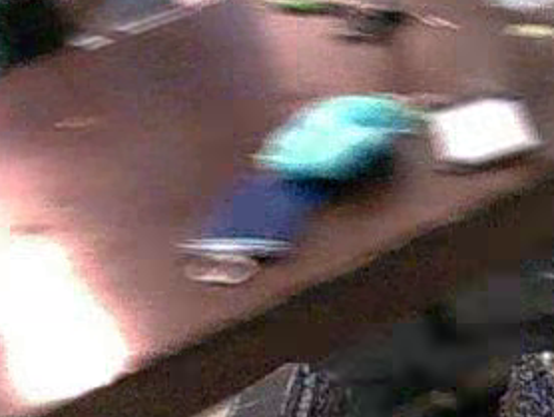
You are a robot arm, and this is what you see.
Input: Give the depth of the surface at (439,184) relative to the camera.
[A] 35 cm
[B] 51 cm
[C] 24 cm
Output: B
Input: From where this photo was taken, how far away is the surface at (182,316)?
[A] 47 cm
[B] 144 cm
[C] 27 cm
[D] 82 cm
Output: A
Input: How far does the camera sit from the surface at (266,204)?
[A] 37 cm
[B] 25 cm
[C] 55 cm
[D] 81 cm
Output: C
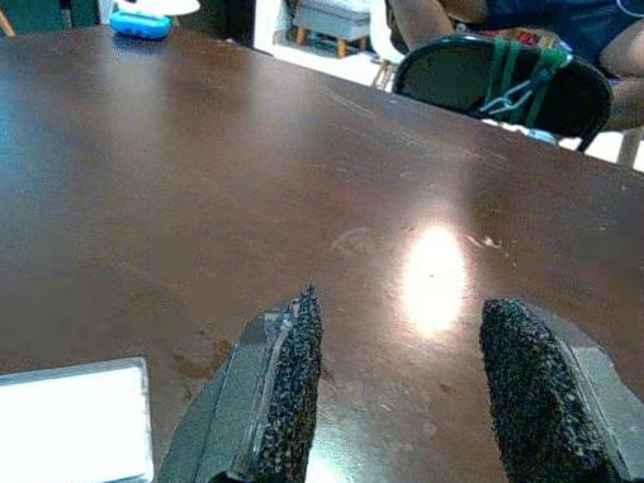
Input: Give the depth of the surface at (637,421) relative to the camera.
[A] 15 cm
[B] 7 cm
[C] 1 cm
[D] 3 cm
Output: B
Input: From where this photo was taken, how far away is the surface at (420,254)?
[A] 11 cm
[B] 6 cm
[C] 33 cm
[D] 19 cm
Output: C
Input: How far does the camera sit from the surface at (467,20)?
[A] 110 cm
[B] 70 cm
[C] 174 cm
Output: A
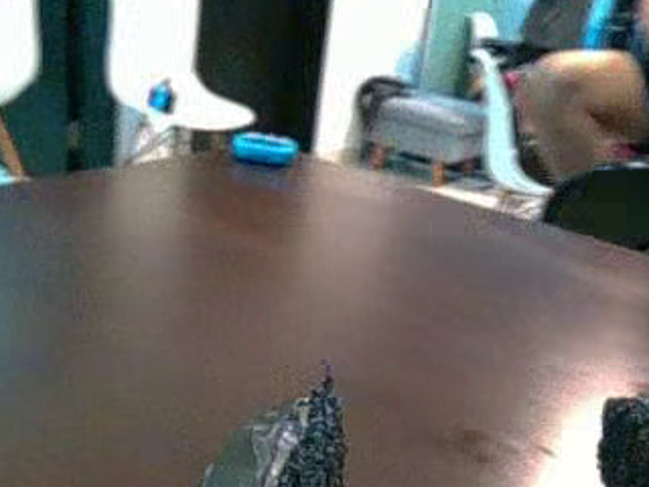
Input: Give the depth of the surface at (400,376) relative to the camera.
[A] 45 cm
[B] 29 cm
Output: A
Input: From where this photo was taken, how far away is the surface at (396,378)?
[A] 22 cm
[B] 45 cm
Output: B
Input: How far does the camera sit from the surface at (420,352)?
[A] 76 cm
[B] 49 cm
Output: B
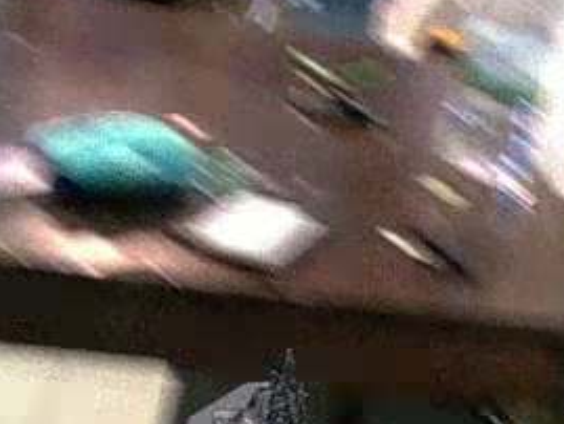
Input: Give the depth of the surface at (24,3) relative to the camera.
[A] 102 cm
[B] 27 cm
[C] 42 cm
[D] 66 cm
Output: A
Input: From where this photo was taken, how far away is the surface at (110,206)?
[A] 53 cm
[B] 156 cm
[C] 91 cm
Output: A
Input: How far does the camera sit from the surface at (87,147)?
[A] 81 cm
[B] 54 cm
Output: B
